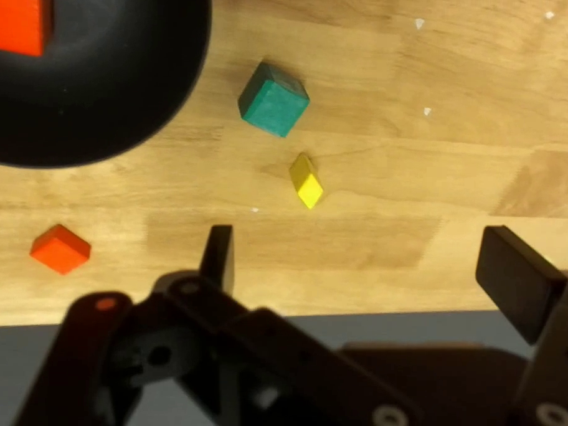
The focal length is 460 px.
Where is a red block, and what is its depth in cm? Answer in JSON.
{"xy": [60, 250], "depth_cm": 34.4}
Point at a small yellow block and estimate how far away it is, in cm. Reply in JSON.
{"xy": [307, 179], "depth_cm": 33.2}
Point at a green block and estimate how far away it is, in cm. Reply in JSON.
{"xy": [278, 105], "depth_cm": 29.1}
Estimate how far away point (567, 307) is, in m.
0.10
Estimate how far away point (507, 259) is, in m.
0.14
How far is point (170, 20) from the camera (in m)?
0.24
